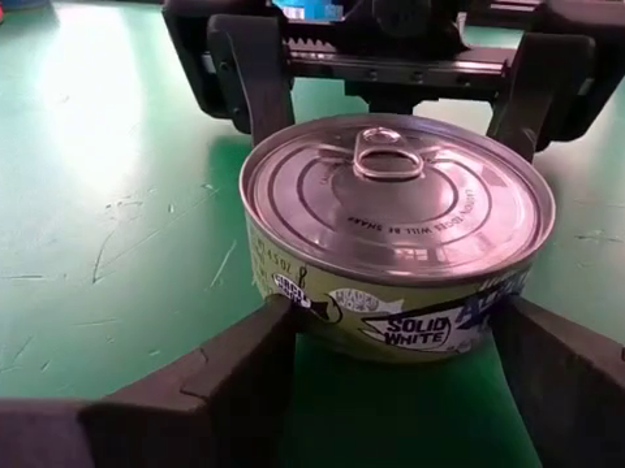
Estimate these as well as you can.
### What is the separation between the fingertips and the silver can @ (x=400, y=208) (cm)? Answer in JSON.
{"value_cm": 2.8}

